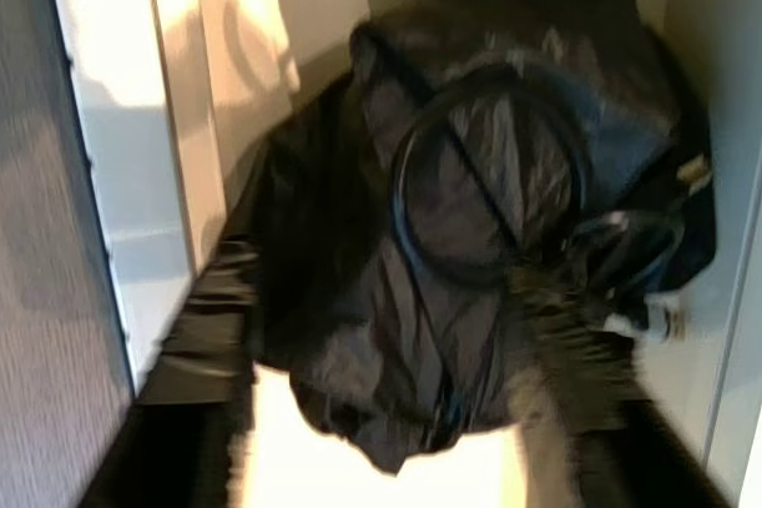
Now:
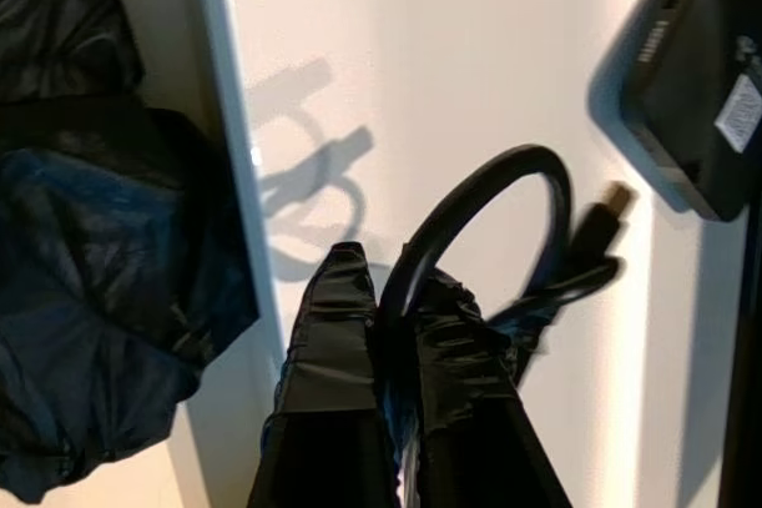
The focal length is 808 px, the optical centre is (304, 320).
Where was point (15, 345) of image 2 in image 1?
[421, 287]
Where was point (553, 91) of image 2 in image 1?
out of view
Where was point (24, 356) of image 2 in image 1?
[426, 303]
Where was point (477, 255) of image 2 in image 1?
out of view
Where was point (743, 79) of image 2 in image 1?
out of view
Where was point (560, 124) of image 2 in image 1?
out of view
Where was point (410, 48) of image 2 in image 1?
out of view
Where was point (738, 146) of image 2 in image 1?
out of view
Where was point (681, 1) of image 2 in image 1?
out of view
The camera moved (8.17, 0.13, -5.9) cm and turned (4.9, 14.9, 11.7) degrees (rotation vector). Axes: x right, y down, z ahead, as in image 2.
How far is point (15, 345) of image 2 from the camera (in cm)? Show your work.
Same point in image 1: (421, 287)
Lens distortion: small
With the camera's turn undone = (421, 287) rotated by (-4.9, -14.9, -11.7) degrees = (209, 355)
Shift in x = 209 - 15 = 194 px
Pixels from centre = 209 - 304 = -95 px
Depth = (focal length * move right - pixels from centre * move ahead) / shift = (808 * 8.17 - (-95) * (-5.9)) / 194 = (6601.36 - 560.5) / 194 = 6040.86 / 194 = 31.1 cm
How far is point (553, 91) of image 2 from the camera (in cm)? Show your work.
Same point in image 1: out of view, so can't triangulate
Depth by eye ≈ 34.5 cm
